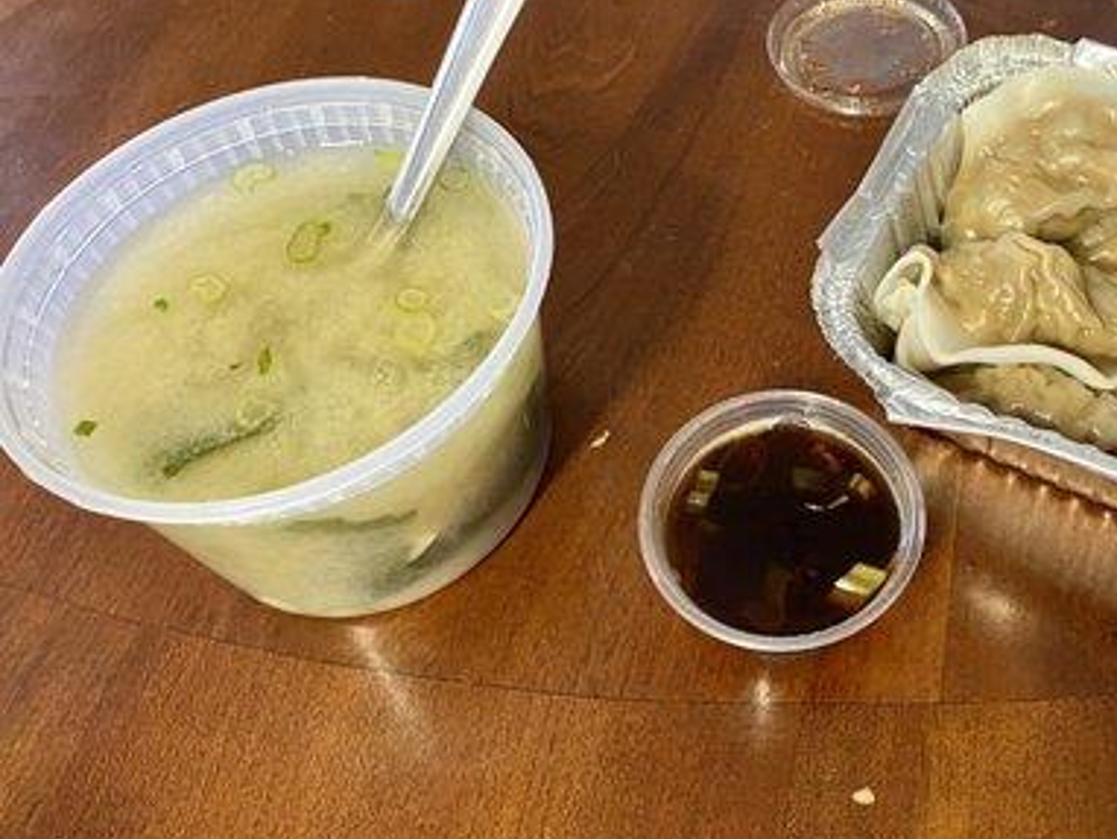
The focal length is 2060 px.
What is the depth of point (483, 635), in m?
0.472
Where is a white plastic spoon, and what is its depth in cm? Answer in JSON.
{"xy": [460, 74], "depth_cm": 46.4}
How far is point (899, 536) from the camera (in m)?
0.474
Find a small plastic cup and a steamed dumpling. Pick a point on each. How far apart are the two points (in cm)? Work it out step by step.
Small plastic cup: pixel (747, 425), depth ≈ 49.5 cm
Steamed dumpling: pixel (1057, 293), depth ≈ 50.4 cm
Gap across the image ≈ 8.2 cm
Depth gap = 50.4 - 49.5 = 0.9 cm
Distance = √(gap across the image² + depth gap²) = √(8.2² + 0.9²) = 8.2 cm
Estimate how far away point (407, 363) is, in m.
0.456
